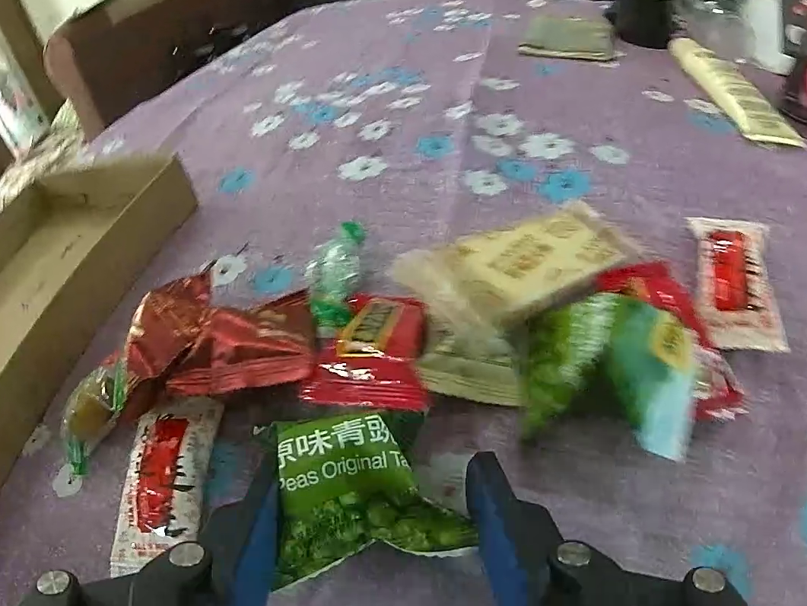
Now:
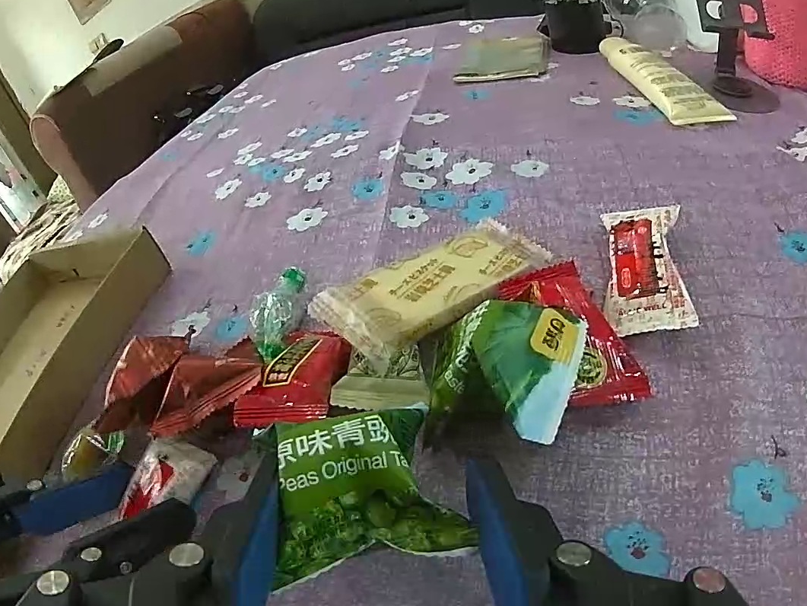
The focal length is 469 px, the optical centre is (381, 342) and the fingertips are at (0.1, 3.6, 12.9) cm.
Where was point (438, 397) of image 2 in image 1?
[546, 391]
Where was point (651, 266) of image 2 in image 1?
[743, 281]
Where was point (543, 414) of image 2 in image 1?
[667, 424]
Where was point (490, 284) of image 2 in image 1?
[590, 271]
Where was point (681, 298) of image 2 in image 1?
[773, 320]
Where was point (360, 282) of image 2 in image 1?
[452, 247]
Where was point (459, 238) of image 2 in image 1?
[549, 216]
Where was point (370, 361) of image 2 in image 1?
[465, 339]
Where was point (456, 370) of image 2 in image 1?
[582, 365]
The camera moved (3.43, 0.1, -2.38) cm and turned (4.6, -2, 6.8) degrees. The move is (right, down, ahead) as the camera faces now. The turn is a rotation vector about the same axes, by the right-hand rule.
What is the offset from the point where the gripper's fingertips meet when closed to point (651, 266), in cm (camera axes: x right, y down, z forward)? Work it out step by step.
In image 1: (743, 281)
Lens distortion: too large to triangulate
Estimated depth ≈ 15.2 cm
Right of the camera ≈ 10.1 cm
Down from the camera ≈ -2.8 cm
Offset = (right, down, depth) - fingertips = (10.1, -2.8, 15.2) - (0.1, 3.6, 12.9) = (10.0, -6.4, 2.3) cm
Between the fingers? no
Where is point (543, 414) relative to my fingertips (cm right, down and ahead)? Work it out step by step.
In image 1: (667, 424)
Lens distortion: too large to triangulate
Estimated depth ≈ 11.9 cm
Right of the camera ≈ 4.3 cm
Down from the camera ≈ 1.9 cm
Offset = (right, down, depth) - fingertips = (4.3, 1.9, 11.9) - (0.1, 3.6, 12.9) = (4.2, -1.7, -1.0) cm
Between the fingers? no
